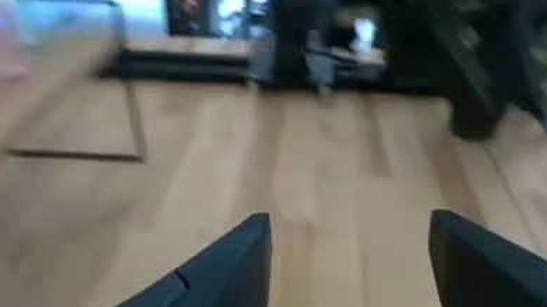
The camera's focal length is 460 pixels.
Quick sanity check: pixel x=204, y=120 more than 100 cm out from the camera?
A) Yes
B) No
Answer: B)
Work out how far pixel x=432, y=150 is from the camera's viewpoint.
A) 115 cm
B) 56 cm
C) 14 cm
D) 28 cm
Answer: B)
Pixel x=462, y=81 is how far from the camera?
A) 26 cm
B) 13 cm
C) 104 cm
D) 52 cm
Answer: A)
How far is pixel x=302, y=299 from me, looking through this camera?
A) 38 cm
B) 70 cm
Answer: A)
